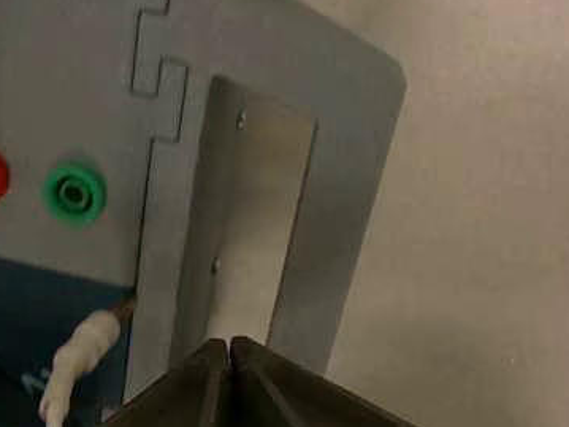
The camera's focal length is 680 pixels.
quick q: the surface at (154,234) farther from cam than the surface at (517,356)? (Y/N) N.
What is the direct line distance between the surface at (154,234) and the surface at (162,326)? 2.4 centimetres.
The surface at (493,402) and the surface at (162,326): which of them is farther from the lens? The surface at (493,402).
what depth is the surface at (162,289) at 15.9 centimetres.
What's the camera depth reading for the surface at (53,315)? 16.6 centimetres.
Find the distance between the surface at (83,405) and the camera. 17.4 centimetres.
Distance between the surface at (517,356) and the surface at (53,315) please 17.6 centimetres.
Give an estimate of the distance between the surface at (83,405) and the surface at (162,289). 4.4 centimetres.
